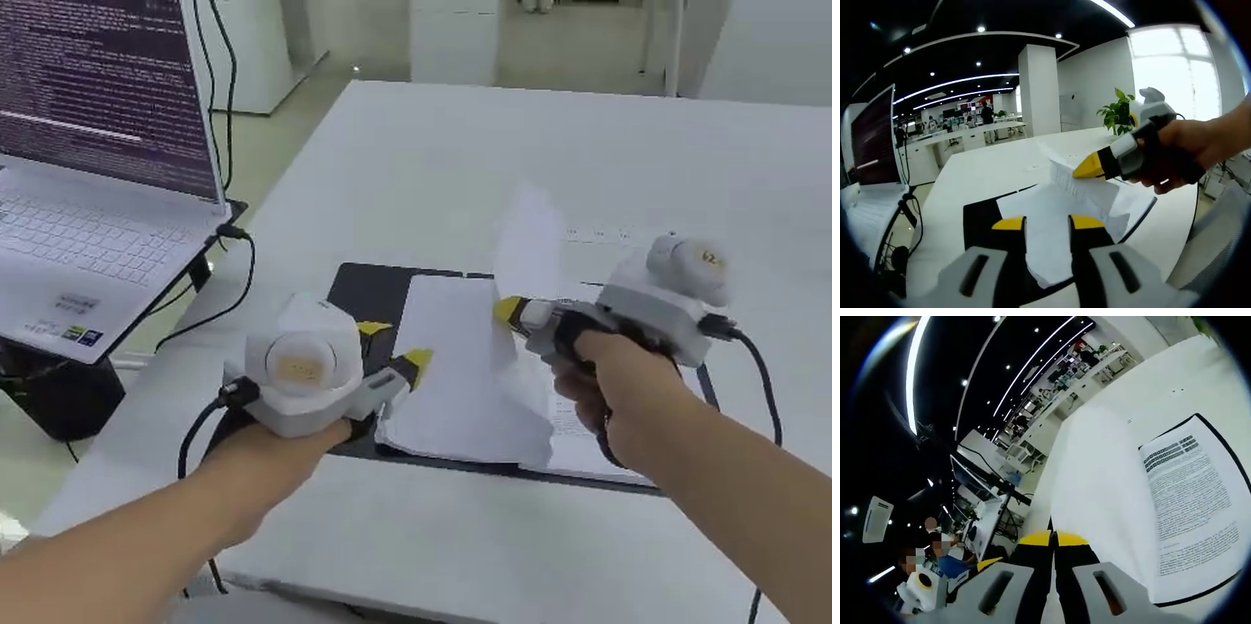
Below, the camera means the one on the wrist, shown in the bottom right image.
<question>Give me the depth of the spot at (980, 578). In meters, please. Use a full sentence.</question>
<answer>The photo places the spot at (980, 578) at a depth of 0.04 meters.</answer>
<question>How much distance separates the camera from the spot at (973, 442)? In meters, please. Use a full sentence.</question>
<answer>The distance from the camera to the spot at (973, 442) is 4.27 meters.</answer>
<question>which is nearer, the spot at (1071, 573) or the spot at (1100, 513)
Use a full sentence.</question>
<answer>Between the spot at (1100, 513) and the spot at (1071, 573), the nearer to the camera turns out to be the spot at (1071, 573).</answer>
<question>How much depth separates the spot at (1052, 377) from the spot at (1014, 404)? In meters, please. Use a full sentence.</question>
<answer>The difference in camera distance, the spot at (1014, 404) minus the spot at (1052, 377), is 0.89 meters.</answer>
